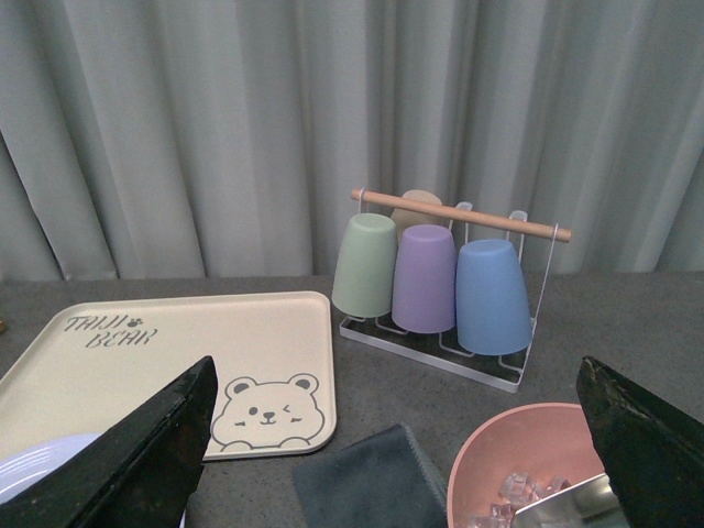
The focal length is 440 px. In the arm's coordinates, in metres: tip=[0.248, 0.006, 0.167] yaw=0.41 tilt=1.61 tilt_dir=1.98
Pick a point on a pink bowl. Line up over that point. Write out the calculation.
Pink bowl: at (528, 468)
Going straight down, the gripper lands: below the image
Gap right in the image ≈ 0.129 m
Gap up in the image ≈ 0.163 m
Image right, in the arm's axes = (cos(yaw), sin(yaw)) = (cos(0.41), sin(0.41)) = (0.917, 0.399)
Image up, in the arm's axes = (-sin(yaw), cos(yaw)) = (-0.399, 0.917)
Move = gap right × image right + gap up × image up = 0.129 × (0.917, 0.399) + 0.163 × (-0.399, 0.917) = (0.053, 0.201) m
Target = tip + move = (0.248, 0.006) + (0.053, 0.201) = (0.301, 0.207) m
Distance to move = √(0.053² + 0.201²) = 0.208 m
Lined up already (within 0.02 m)? 0.208 ≥ 0.02, so no
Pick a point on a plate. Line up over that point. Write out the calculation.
Plate: at (50, 455)
Going straight down, the gripper lands: below the image
Gap right in the image ≈ -0.287 m
Gap up in the image ≈ 0.186 m
Image right, in the arm's axes = (cos(yaw), sin(yaw)) = (cos(0.41), sin(0.41)) = (0.917, 0.399)
Image up, in the arm's axes = (-sin(yaw), cos(yaw)) = (-0.399, 0.917)
Move = gap right × image right + gap up × image up = -0.287 × (0.917, 0.399) + 0.186 × (-0.399, 0.917) = (-0.337, 0.056) m
Target = tip + move = (0.248, 0.006) + (-0.337, 0.056) = (-0.089, 0.062) m
Distance to move = √((-0.337)² + 0.056²) = 0.342 m
Lined up already (within 0.02 m)? 0.342 ≥ 0.02, so no
